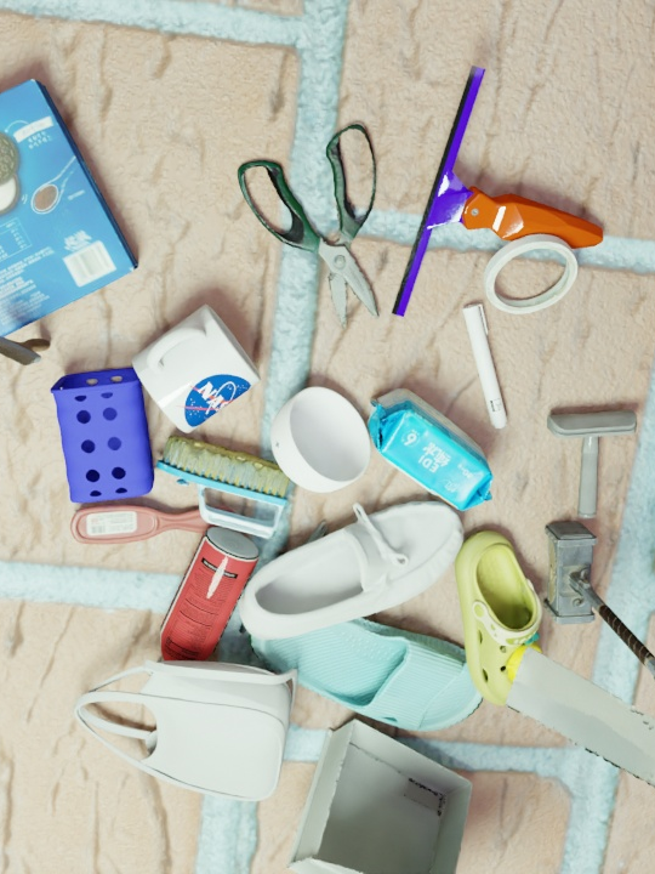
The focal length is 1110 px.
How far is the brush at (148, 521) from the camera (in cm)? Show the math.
Edge pixels: (70, 523), (209, 523)
True size parallel to the image plane ≈ 14.2 cm
Size in the image = 209 − 70 = 139 px
Depth = focal length × true size ÷ size in the image = 1110 × 14.2 ÷ 139 = 113.4 cm
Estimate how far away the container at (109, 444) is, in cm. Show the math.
Edge pixels: (91, 371), (111, 501)
True size parallel to the image plane ≈ 12.9 cm
Size in the image = √((111 − 91)² + (501 − 371)²) = 132 px
Depth = focal length × true size ÷ size in the image = 1110 × 12.9 ÷ 132 = 108.5 cm
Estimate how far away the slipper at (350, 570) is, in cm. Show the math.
Edge pixels: (237, 608), (462, 526)
True size parallel to the image plane ≈ 24.4 cm
Size in the image = √((462 − 237)² + (608 − 526)²) = 239 px
Depth = focal length × true size ÷ size in the image = 1110 × 24.4 ÷ 239 = 113.3 cm
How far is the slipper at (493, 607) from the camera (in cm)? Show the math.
Edge pixels: (482, 530), (505, 703)
True size parallel to the image plane ≈ 18.4 cm
Size in the image = √((505 − 482)² + (703 − 530)²) = 175 px
Depth = focal length × true size ÷ size in the image = 1110 × 18.4 ÷ 175 = 116.7 cm
